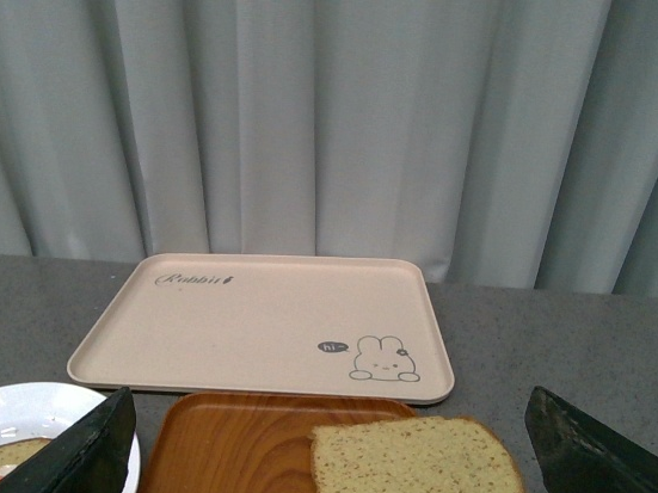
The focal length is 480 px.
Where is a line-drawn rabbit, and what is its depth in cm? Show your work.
Position in the image: (381, 358)
Opposite edges: (356, 357), (412, 359)
Span in the image = √((412 - 356)² + (359 - 357)²) = 56 px
True span ≈ 5.7 cm
Depth = focal length · true span / span in the image = 480 · 5.7 / 56 = 48.9 cm
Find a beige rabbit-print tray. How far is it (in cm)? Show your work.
Position in the image: (251, 322)
Opposite edges: (102, 316), (439, 333)
Span in the image = √((439 - 102)² + (333 - 316)²) = 337 px
True span ≈ 38.3 cm
Depth = focal length · true span / span in the image = 480 · 38.3 / 337 = 54.6 cm
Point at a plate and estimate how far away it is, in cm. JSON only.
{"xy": [14, 412], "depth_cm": 41.1}
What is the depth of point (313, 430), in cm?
38.8
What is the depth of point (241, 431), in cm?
41.1
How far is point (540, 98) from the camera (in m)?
0.51
